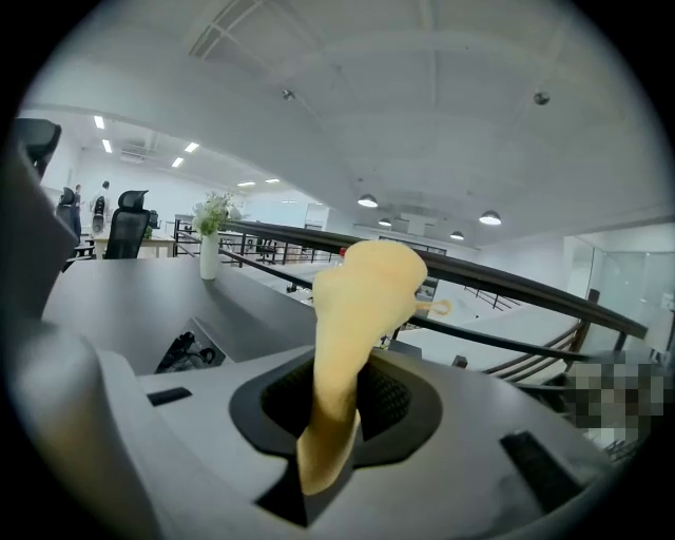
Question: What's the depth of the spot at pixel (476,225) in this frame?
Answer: 169.1 in

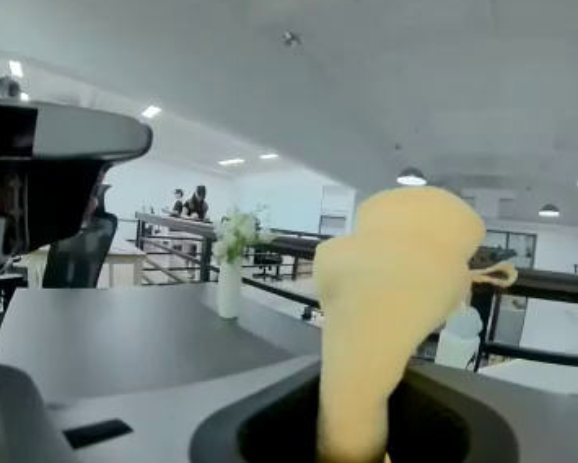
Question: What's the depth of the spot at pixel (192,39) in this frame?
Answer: 93.7 in

